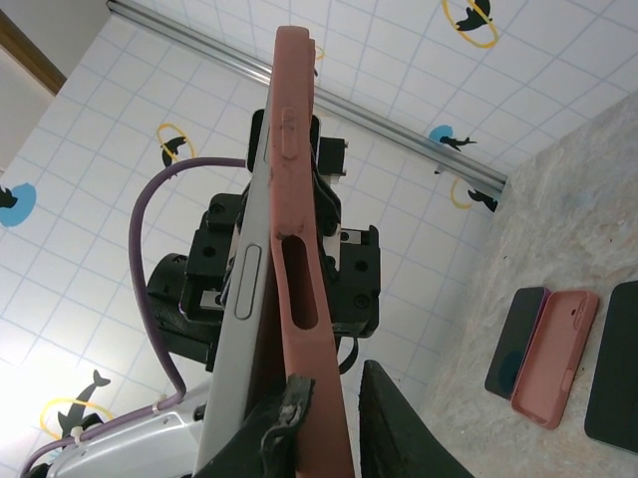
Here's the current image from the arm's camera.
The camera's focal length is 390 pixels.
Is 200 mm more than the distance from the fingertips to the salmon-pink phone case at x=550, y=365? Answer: no
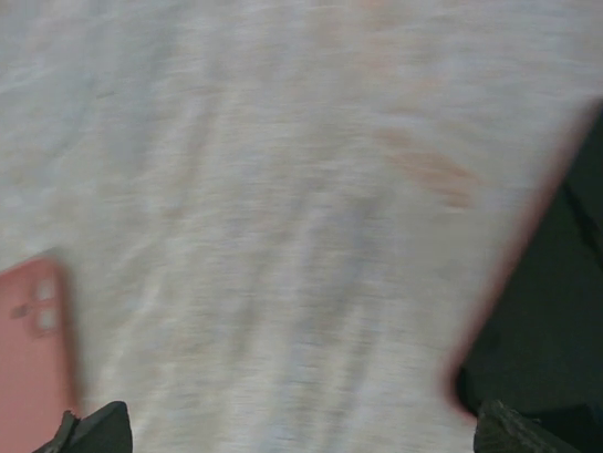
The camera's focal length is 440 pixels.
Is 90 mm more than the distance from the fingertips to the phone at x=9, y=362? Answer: no
